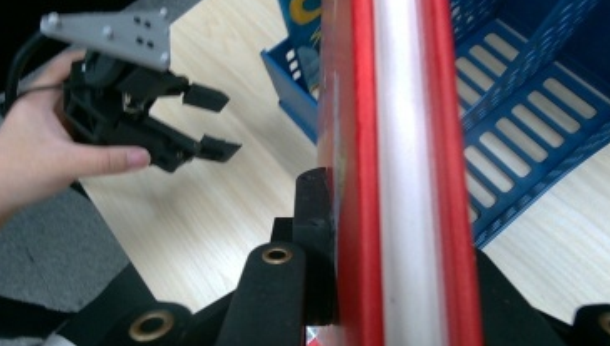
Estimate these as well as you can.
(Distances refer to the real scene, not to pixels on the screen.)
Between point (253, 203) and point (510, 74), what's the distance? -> 26.9 cm.
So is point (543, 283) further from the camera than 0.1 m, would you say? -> Yes.
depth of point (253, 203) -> 38.8 cm.
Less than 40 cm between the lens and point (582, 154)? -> Yes.
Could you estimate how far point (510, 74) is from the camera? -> 29.8 cm.
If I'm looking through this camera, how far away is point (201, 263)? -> 37.5 cm.
